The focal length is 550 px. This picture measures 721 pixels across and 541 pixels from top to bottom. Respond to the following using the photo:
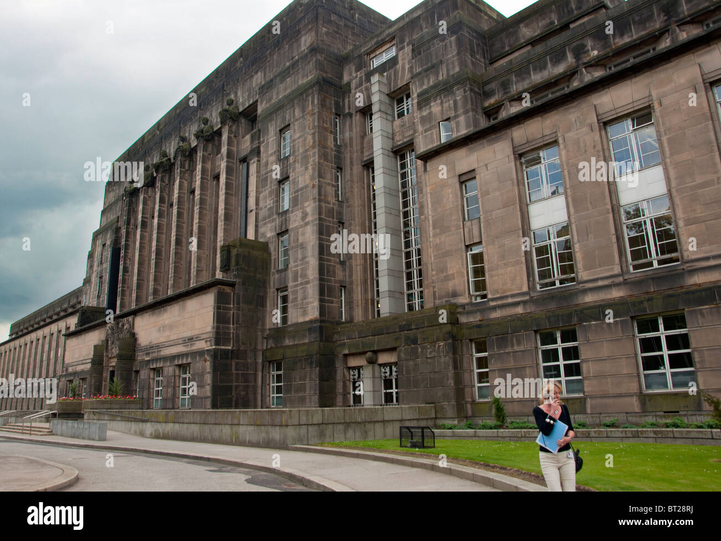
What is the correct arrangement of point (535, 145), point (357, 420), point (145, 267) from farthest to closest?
1. point (145, 267)
2. point (535, 145)
3. point (357, 420)

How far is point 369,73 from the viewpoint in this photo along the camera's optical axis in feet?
123

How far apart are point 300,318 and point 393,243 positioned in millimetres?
7570

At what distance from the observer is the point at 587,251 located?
889 inches

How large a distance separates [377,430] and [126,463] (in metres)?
9.61

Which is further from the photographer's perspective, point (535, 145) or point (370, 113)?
point (370, 113)

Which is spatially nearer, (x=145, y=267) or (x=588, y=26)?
(x=588, y=26)

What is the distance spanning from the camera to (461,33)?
31739 mm

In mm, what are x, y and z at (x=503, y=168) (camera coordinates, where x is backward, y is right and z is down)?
(-26286, 6875, -4916)

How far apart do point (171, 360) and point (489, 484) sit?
32.4 metres

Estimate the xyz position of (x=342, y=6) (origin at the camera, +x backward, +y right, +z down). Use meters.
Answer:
(-41.28, -1.34, -19.91)

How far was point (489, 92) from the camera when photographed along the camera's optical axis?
1211 inches

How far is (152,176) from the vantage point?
57550mm

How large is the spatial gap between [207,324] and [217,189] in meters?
17.3

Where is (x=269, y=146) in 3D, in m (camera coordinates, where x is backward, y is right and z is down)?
(-40.37, -6.72, -9.11)

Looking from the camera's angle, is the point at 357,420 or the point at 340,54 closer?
the point at 357,420

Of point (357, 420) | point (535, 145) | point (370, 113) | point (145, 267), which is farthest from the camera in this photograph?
point (145, 267)

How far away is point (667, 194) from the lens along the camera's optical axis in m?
20.8

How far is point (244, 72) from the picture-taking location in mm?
46589

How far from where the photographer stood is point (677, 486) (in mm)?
9925

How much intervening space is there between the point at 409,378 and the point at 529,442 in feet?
30.2

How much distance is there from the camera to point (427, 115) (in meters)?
31.3
